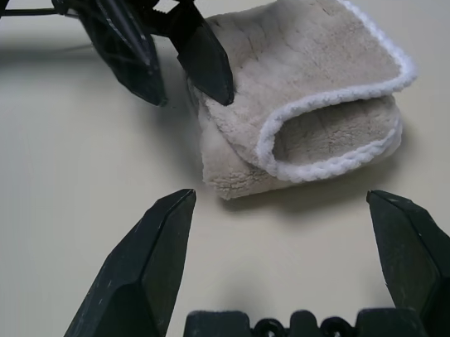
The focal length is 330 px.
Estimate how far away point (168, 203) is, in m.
0.111
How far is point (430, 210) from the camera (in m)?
0.203
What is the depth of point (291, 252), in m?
0.181
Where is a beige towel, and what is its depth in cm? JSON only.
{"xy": [316, 108], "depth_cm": 18.7}
